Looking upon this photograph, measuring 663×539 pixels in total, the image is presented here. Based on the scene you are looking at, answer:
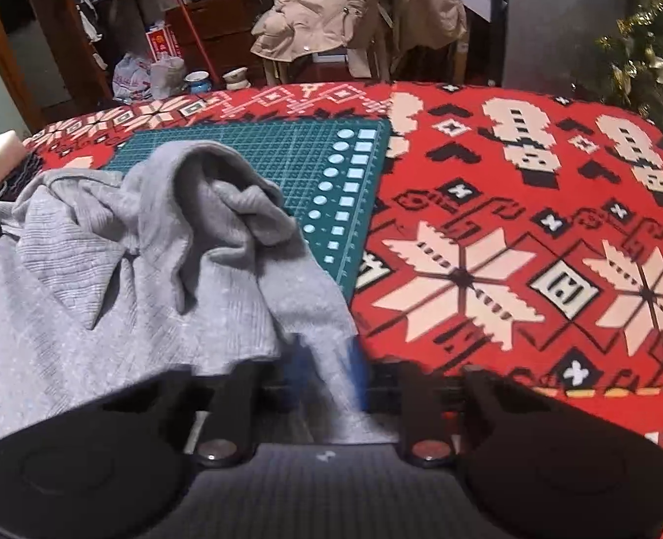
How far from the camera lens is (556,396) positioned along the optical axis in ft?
0.47

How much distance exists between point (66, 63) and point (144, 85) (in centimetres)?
106.2

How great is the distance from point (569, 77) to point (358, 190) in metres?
1.43

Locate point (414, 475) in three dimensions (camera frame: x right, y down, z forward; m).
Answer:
(0.014, 0.034, 0.052)

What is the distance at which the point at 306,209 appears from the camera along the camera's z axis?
24.0 centimetres

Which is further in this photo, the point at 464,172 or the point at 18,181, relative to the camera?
the point at 18,181

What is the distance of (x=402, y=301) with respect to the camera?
190 mm

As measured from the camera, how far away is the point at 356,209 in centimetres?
23.4

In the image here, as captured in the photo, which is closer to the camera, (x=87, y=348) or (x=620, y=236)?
(x=87, y=348)

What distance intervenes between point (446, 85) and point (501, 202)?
7.57 inches

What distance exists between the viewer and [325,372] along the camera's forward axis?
0.492ft

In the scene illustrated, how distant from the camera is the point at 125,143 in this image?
0.36 meters

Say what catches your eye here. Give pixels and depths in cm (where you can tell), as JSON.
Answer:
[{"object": "red blanket", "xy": [536, 251], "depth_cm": 19.5}, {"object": "small tinsel tree", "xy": [644, 45]}]

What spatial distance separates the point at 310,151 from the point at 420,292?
0.517 feet

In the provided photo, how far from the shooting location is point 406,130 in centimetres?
29.1

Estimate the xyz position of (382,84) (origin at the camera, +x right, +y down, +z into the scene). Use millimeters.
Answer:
(57, -200, 357)

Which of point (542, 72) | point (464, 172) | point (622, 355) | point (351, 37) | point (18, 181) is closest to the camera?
point (622, 355)

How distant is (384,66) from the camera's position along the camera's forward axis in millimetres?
889
